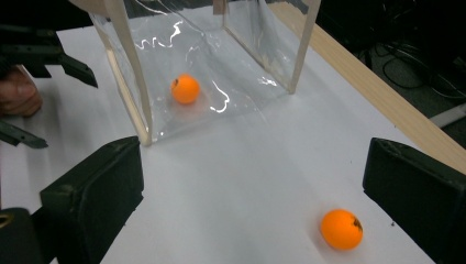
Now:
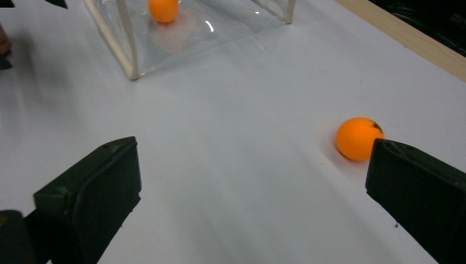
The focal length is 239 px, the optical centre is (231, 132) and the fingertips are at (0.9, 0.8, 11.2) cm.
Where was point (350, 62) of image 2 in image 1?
[343, 139]
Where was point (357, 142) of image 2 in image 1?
[339, 235]
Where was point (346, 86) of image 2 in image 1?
[337, 165]
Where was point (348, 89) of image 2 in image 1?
[338, 169]
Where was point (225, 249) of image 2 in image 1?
out of view
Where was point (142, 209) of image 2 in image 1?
out of view
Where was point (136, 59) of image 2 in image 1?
[150, 122]
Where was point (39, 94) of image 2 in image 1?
[62, 153]
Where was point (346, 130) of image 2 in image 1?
[330, 222]
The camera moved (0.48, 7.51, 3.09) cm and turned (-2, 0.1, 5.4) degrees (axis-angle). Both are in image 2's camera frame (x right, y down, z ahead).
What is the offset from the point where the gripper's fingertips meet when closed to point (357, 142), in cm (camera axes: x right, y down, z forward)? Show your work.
Same point in image 1: (339, 235)
Lens distortion: small
Corrected for the turn = (339, 235) rotated by (2, -0.1, -5.4) degrees = (346, 215)
Disparity in y = 215 - 142 = 73 px
Pixels from centre = 215 - 132 = 83 px
Depth = (focal length * move down - pixels from centre * move ahead) / disparity = (239 * 7.51 - 83 * 3.09) / 73 = (1794.89 - 256.47) / 73 = 1538.42 / 73 = 21.1 cm
Right of the camera = (x - centre x) * depth / focal length = (357 - 231) * 21.1 / 239 = 11.1 cm
Down from the camera = (y - centre y) * depth / focal length = (142 - 132) * 21.1 / 239 = 0.9 cm
Offset = (right, down, depth) - fingertips = (11.1, 0.9, 21.1) - (0.9, 0.8, 11.2) = (10.2, 0.1, 9.9) cm
Would closing now pinch that exact spot? no
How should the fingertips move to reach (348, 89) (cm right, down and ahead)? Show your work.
Same point in image 1: (338, 169)
Lens distortion: small
Corrected for the turn = (338, 169) rotated by (2, -0.1, -5.4) degrees = (340, 150)
Disparity in y = 150 - 89 = 61 px
Pixels from centre = 150 - 132 = 18 px
Depth = (focal length * move down - pixels from centre * move ahead) / disparity = (239 * 7.51 - 18 * 3.09) / 61 = (1794.89 - 55.62) / 61 = 1739.27 / 61 = 28.5 cm
Right of the camera = (x - centre x) * depth / focal length = (348 - 231) * 28.5 / 239 = 14.0 cm
Down from the camera = (y - centre y) * depth / focal length = (89 - 132) * 28.5 / 239 = -5.1 cm
Offset = (right, down, depth) - fingertips = (14.0, -5.1, 28.5) - (0.9, 0.8, 11.2) = (13.1, -5.9, 17.3) cm
Would closing now pinch that exact spot? no
